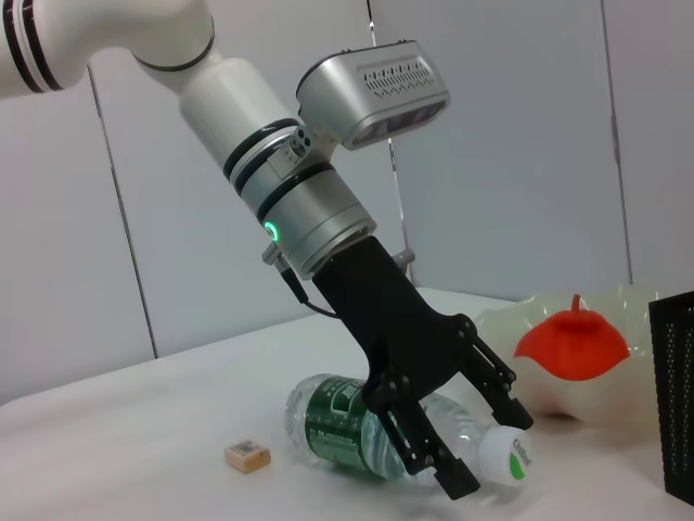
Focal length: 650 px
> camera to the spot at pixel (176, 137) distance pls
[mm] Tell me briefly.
From where the picture was taken, the spot at pixel (176, 137) is about 858 mm away.
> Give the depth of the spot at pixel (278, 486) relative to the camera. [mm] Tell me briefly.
The distance between the lens and the spot at pixel (278, 486) is 453 mm.
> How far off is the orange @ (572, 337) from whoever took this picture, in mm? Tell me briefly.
The orange @ (572, 337) sits 484 mm from the camera.
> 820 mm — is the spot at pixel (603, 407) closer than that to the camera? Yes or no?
yes
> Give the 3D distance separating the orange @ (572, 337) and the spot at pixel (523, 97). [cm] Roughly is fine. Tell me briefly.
The distance of the orange @ (572, 337) from the spot at pixel (523, 97) is about 36 cm.
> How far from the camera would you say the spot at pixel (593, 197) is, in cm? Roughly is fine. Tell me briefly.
Along the camera's viewing axis, the spot at pixel (593, 197) is 70 cm out.
